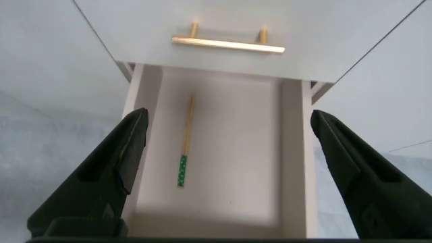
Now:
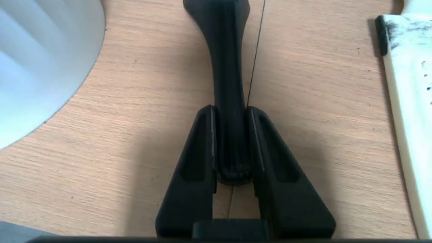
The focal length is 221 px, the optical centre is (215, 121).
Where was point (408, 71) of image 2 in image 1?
out of view
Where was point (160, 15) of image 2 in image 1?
out of view
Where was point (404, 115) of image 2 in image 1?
out of view
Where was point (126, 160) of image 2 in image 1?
out of view
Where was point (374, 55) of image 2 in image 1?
out of view
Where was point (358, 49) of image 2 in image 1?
out of view
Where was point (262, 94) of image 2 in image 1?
out of view
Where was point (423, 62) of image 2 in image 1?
out of view
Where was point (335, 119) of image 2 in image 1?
out of view
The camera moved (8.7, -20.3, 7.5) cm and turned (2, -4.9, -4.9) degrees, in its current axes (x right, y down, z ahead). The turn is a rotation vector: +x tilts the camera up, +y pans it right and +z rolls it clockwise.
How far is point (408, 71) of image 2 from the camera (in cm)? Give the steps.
Match in image 1: out of view, so can't triangulate
Estimated depth ≈ 12.9 cm
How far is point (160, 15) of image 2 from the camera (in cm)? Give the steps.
Match in image 1: out of view, so can't triangulate
Estimated depth ≈ 15.7 cm
